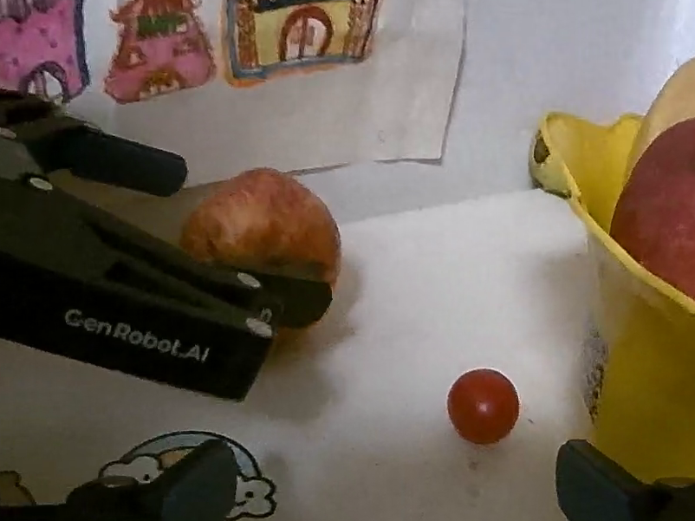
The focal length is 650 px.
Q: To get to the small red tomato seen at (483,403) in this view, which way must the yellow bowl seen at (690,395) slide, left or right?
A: left
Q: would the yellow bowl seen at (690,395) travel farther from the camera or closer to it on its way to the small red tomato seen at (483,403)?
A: farther
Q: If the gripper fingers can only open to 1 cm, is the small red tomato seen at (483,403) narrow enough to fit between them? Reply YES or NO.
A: NO
